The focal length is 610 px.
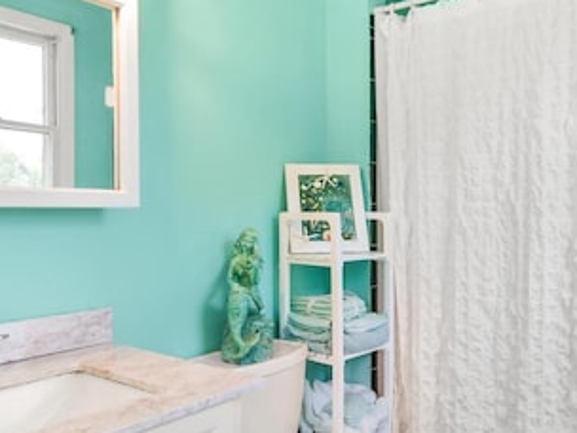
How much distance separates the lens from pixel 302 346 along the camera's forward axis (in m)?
2.00

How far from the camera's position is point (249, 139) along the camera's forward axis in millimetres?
2110

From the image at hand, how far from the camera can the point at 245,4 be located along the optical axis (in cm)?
210

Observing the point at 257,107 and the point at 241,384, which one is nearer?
the point at 241,384

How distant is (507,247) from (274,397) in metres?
0.90

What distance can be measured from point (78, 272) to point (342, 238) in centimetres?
94

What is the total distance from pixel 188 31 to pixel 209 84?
0.56 ft

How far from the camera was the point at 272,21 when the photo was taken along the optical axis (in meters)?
2.20

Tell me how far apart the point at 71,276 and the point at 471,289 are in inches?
49.7

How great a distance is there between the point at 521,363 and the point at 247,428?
0.89m

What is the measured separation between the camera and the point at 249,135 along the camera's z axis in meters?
2.11

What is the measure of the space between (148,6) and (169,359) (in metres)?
1.01

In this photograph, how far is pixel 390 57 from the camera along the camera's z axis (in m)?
2.28

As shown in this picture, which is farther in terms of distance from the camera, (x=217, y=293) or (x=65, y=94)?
(x=217, y=293)

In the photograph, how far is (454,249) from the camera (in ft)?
6.82

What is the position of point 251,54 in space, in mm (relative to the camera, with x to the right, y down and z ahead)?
(-123, -561, 2112)

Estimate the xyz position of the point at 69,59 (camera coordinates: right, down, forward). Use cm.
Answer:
(-56, -40, 161)

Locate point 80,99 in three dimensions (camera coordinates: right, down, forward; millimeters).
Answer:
(-537, -304, 1624)

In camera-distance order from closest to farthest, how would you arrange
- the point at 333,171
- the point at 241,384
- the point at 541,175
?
the point at 241,384, the point at 541,175, the point at 333,171

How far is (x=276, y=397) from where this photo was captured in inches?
72.7

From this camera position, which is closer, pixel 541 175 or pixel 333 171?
pixel 541 175

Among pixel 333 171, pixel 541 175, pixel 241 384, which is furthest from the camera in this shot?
pixel 333 171

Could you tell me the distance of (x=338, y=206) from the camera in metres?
2.23
